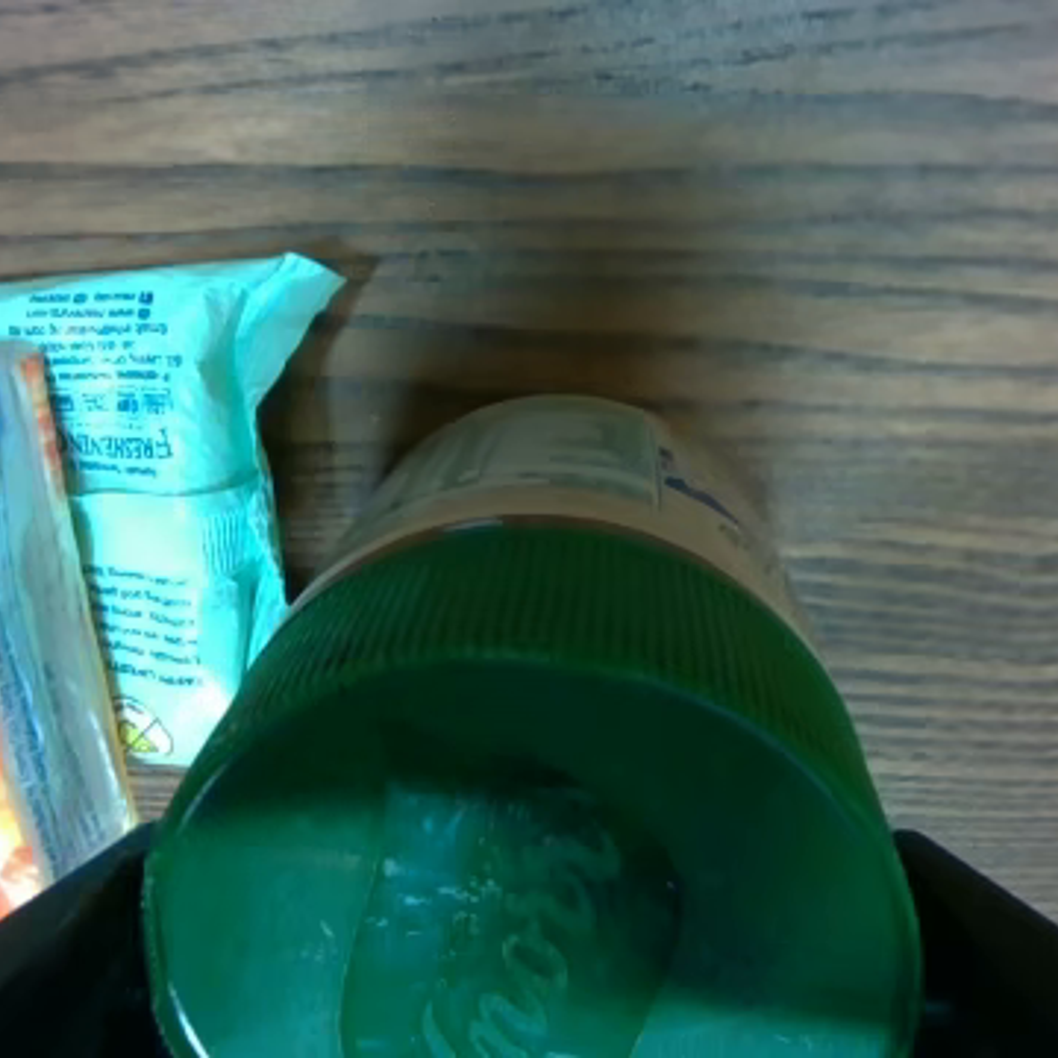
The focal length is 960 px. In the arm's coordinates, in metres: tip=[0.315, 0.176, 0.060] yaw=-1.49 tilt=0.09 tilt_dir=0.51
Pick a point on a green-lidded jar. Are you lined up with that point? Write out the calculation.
Green-lidded jar: at (527, 847)
Spot straight below the gripper: (539, 874)
Error right in the picture: about -0.001 m
Error up in the picture: about 0.016 m
Picture right, in the arm's axes = (cos(yaw), sin(yaw)) = (cos(-1.49), sin(-1.49)) = (0.081, -0.997)
Picture up, in the arm's axes = (-sin(yaw), cos(yaw)) = (0.997, 0.081)
Move = error right * picture right + error up * picture up = -0.001 * (0.081, -0.997) + 0.016 * (0.997, 0.081) = (0.016, 0.002) m
New position = tip + move = (0.315, 0.176) + (0.016, 0.002) = (0.331, 0.178) m
Distance to move = sqrt(0.016^2 + 0.002^2) = 0.016 m
Lined up (within 0.02 m)? 0.016 < 0.02, so yes
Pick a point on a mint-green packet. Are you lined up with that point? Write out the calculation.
Mint-green packet: at (168, 342)
Spot straight below the gripper: (539, 874)
Error right in the picture: about -0.051 m
Error up in the picture: about 0.045 m
Picture right, in the arm's axes = (cos(yaw), sin(yaw)) = (cos(-1.49), sin(-1.49)) = (0.081, -0.997)
Picture up, in the arm's axes = (-sin(yaw), cos(yaw)) = (0.997, 0.081)
Move = error right * picture right + error up * picture up = -0.051 * (0.081, -0.997) + 0.045 * (0.997, 0.081) = (0.041, 0.054) m
New position = tip + move = (0.315, 0.176) + (0.041, 0.054) = (0.356, 0.230) m
Distance to move = sqrt(0.041^2 + 0.054^2) = 0.068 m
Lined up (within 0.02 m)? 0.068 >= 0.02, so no
